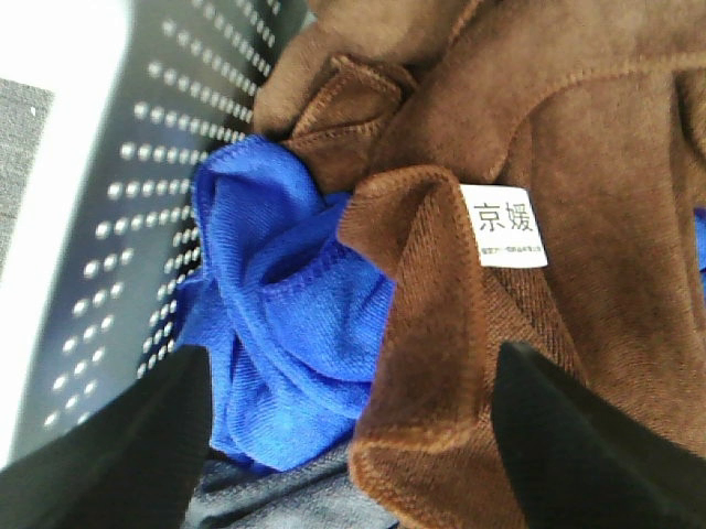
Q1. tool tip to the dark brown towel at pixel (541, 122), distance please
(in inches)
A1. roughly 4.5 inches

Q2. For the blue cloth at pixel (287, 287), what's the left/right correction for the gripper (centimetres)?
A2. It comes to 2.0 centimetres to the left.

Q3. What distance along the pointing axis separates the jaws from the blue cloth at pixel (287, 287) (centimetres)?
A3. 5.7 centimetres from the fingertips.

